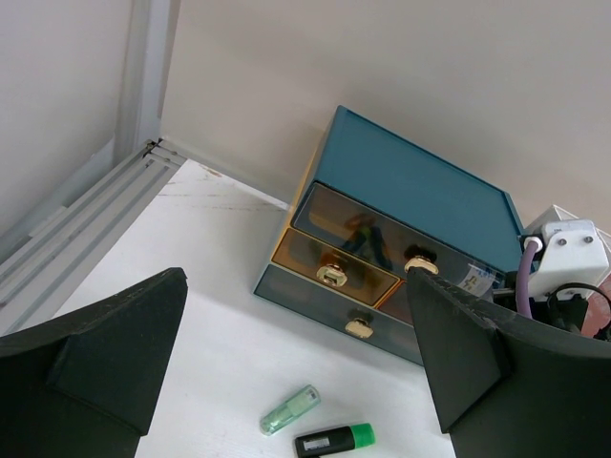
Q: What translation vector, in inches, points from the camera to the brass handle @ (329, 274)? Axes: x right, y up, z backward.
A: (1.1, -2.0, -19.1)
